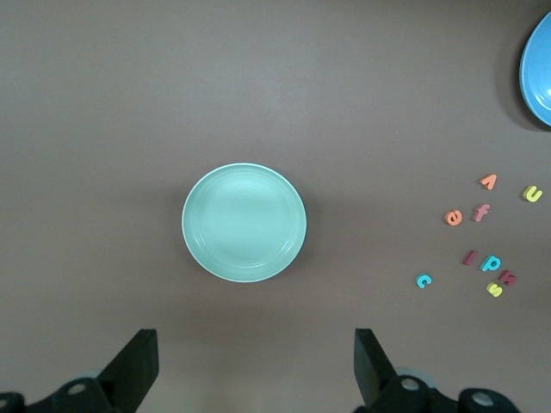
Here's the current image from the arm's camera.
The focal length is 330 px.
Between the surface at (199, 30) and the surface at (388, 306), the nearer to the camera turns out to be the surface at (199, 30).
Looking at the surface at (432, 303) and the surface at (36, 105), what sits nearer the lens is the surface at (36, 105).
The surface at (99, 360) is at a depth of 24 inches.
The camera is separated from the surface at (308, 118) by 21 inches.
